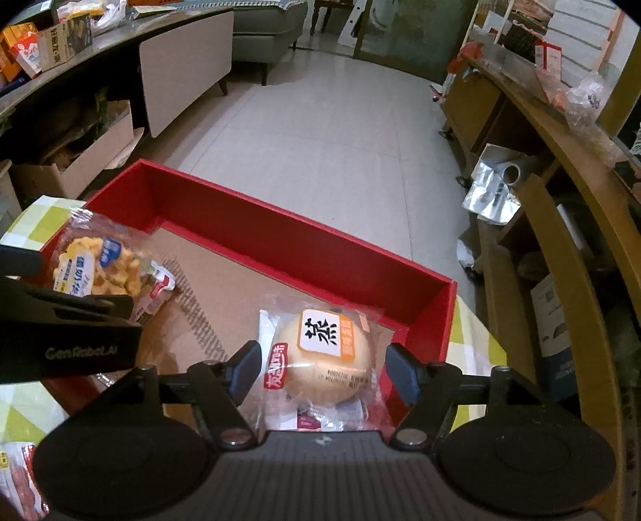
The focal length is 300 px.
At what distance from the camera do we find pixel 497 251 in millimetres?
523

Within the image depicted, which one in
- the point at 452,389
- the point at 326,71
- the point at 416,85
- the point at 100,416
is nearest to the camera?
the point at 100,416

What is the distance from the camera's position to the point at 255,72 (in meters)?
1.14

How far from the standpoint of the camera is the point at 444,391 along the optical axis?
0.245 ft

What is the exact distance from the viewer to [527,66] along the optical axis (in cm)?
45.9

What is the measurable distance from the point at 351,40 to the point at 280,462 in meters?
2.60

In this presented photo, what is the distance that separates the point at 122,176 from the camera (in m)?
0.20

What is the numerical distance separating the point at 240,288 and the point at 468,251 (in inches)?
24.32

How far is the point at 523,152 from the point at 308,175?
25.82 inches

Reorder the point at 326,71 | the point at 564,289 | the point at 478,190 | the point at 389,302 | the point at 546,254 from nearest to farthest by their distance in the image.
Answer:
the point at 389,302 < the point at 564,289 < the point at 546,254 < the point at 478,190 < the point at 326,71

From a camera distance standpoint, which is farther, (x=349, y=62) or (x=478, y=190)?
(x=349, y=62)

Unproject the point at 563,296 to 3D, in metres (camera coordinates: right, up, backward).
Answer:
(0.319, -0.026, -0.299)

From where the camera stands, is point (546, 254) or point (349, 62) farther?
point (349, 62)

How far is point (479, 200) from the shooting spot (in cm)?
58.9

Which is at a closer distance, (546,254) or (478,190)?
(546,254)

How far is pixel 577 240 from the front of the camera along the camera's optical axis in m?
0.30

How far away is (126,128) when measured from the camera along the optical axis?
0.49 meters

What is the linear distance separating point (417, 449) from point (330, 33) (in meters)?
3.21

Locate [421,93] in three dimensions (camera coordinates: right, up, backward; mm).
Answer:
(561, 1046, -1399)

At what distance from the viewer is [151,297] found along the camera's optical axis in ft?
0.63

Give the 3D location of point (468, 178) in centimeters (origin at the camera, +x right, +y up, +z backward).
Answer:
(47.1, 32.0, -84.2)

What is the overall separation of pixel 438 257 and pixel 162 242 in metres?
0.59

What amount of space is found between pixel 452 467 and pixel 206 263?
233 millimetres
